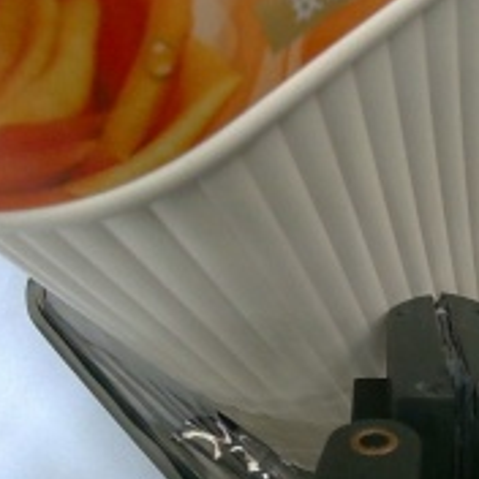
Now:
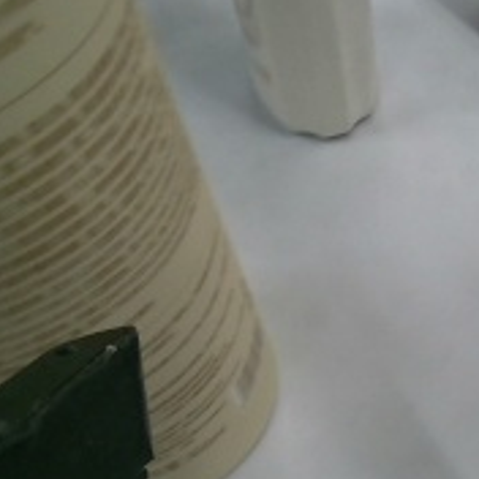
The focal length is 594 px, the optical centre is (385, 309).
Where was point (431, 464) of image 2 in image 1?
out of view
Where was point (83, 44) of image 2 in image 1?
moved
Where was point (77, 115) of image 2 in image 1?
moved
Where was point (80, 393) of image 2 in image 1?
on the gripper
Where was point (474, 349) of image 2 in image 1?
out of view
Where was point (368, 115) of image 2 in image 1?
out of view
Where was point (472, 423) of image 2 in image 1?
out of view
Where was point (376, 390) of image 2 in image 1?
out of view
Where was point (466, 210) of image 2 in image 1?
out of view
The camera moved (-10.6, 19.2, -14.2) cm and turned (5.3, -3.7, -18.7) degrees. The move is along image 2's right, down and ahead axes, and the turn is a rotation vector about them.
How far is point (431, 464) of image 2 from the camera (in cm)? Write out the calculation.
Match in image 1: out of view, so can't triangulate
Depth ~ 18.1 cm
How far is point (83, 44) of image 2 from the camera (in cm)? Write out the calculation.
Match in image 1: it moved, so can't triangulate
Depth ~ 8.6 cm
